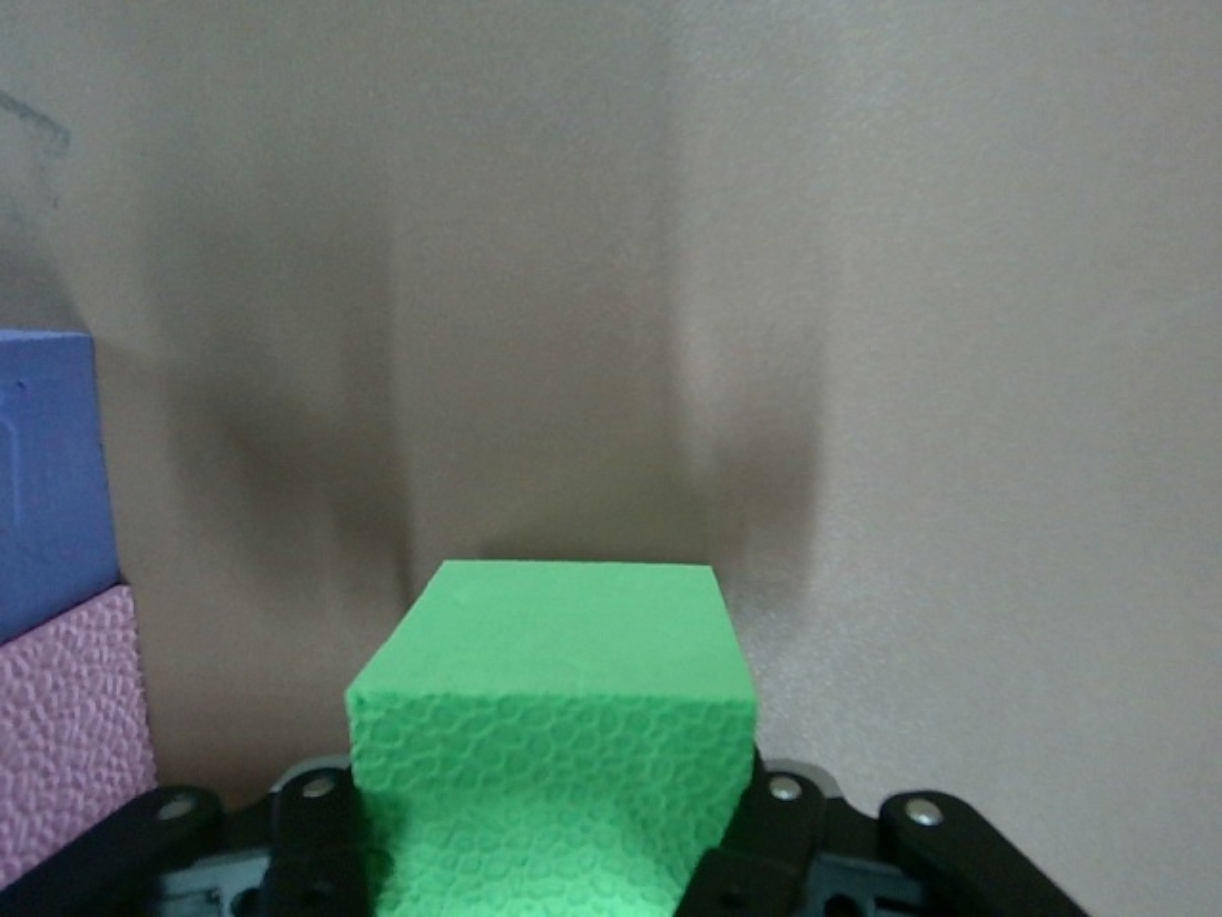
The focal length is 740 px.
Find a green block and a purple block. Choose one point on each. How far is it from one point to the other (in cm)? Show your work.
Green block: pixel (554, 717), depth ≈ 10.8 cm
Purple block: pixel (58, 530), depth ≈ 15.7 cm
Difference in the image plane ≈ 11.3 cm
Depth difference = 15.7 - 10.8 = 4.9 cm
Total distance = √(difference in the image plane² + depth difference²) = √(11.3² + 4.9²) = 12.3 cm
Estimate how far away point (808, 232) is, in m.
0.151
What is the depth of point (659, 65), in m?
0.146
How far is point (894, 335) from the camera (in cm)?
15.4
